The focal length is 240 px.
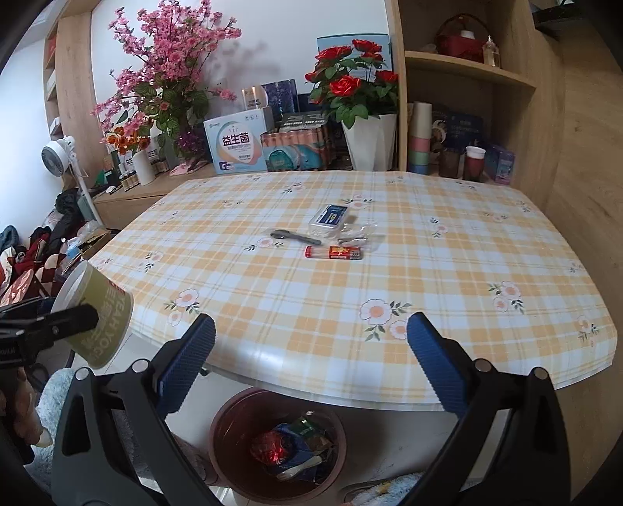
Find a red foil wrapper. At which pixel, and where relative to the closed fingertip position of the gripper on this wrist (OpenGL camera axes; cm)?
(270,447), offset (-10.1, -43.7, -29.5)

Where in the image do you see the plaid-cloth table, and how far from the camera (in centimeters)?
[447,280], 29.7 centimeters

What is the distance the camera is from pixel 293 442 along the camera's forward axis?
0.44m

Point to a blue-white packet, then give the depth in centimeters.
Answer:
(330, 217), 40.8 centimeters

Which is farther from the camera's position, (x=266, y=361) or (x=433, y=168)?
(x=433, y=168)

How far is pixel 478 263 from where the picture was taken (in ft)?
1.03

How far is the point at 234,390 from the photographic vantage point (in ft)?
2.14

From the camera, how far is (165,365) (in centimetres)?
6.7

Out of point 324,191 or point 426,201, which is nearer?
point 426,201

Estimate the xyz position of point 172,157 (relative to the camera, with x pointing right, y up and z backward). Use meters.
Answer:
(-0.820, 0.543, -1.164)

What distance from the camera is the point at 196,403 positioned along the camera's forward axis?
1.985ft

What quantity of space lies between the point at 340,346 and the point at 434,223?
30.6 cm

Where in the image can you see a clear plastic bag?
[356,236]

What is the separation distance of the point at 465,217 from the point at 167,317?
1.861 feet

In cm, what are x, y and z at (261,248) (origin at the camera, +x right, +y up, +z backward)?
(-8.7, 0.2, -40.2)

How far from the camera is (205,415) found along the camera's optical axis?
1.880 ft

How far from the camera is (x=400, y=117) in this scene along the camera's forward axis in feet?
1.82

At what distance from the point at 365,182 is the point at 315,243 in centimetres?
29.0

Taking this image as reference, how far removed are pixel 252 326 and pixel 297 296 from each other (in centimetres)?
7.2

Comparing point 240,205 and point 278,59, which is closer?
point 240,205

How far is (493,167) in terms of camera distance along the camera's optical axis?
61.6cm

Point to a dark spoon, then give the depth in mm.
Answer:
[294, 236], 410 mm

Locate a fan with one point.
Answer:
(58,155)
